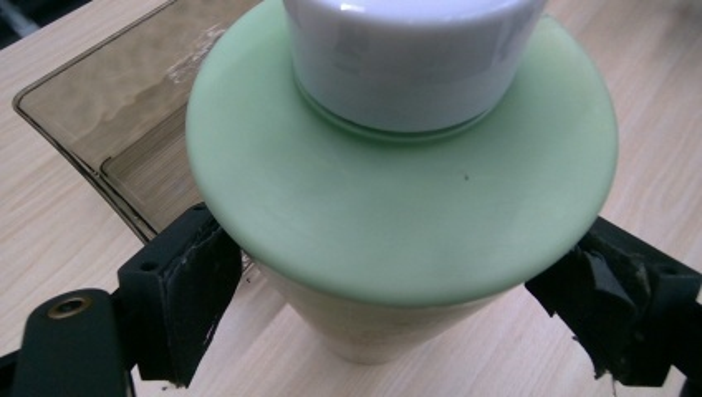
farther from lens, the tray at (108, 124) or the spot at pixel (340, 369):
tray at (108, 124)
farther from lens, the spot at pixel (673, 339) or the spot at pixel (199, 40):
spot at pixel (199, 40)
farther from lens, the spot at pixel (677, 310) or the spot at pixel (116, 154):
spot at pixel (116, 154)
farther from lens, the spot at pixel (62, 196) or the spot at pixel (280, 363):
spot at pixel (62, 196)
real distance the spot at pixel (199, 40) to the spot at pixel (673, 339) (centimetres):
32
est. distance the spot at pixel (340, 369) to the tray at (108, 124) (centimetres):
24
